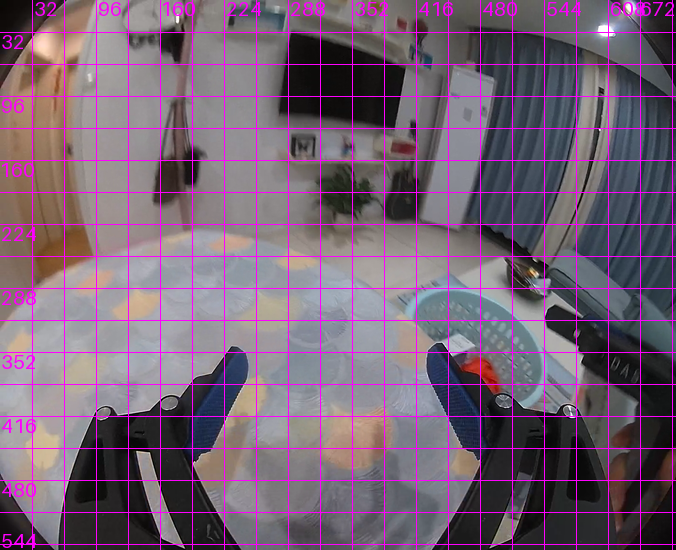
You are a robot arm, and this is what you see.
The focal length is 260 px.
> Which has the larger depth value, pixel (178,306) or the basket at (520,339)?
basket at (520,339)
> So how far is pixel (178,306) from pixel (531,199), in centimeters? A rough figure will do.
287
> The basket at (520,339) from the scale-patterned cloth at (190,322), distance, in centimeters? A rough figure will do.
51
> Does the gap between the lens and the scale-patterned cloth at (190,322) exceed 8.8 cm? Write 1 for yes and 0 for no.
1
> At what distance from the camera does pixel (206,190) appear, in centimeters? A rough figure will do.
145
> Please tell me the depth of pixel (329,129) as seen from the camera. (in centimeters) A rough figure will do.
172
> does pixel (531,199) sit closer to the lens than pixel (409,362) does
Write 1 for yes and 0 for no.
0
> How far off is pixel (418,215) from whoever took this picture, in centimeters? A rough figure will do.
261
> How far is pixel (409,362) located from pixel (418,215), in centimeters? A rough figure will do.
264
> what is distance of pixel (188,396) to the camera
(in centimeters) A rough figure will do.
7
